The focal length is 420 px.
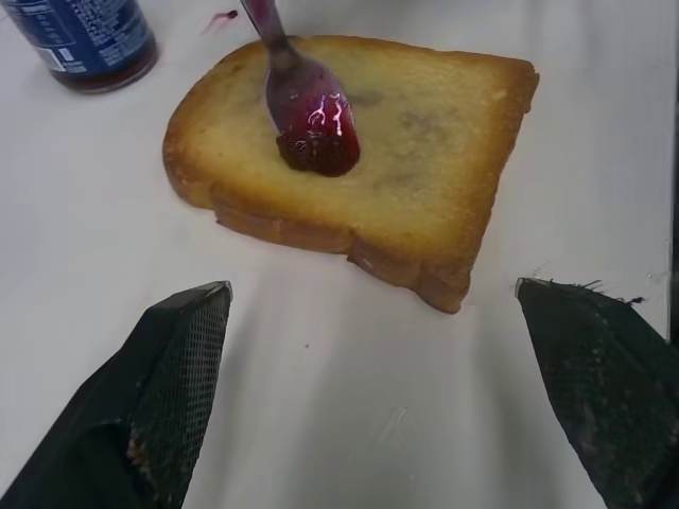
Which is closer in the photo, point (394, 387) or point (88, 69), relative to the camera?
point (394, 387)

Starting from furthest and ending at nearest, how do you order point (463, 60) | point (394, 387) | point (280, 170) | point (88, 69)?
point (88, 69) > point (463, 60) > point (280, 170) > point (394, 387)

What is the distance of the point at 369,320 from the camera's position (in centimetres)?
13.5

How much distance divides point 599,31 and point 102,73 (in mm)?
247

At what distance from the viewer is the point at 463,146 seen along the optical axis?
144mm

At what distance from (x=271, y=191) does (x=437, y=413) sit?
8.7 centimetres

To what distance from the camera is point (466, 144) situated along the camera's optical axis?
0.145m

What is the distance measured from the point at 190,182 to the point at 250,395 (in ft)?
0.259

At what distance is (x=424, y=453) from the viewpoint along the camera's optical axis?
0.369 ft

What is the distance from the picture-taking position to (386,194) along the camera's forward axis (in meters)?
0.136

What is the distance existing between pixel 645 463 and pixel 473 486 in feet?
0.183

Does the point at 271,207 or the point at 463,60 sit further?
the point at 463,60

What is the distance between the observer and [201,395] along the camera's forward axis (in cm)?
8.2

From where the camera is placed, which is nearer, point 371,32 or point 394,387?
point 394,387

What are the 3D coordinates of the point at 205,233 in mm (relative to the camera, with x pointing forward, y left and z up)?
(161, 51, 9)

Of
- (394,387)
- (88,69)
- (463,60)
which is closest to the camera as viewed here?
(394,387)

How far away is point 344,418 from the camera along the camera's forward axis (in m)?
0.120

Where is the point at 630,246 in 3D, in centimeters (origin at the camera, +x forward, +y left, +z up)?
(13.9, -9.8, 0.4)

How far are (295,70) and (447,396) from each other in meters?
0.111

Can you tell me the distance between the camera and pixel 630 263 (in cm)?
13.6

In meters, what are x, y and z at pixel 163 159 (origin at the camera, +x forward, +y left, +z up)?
(0.163, 0.068, 0.038)

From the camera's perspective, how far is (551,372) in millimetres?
87
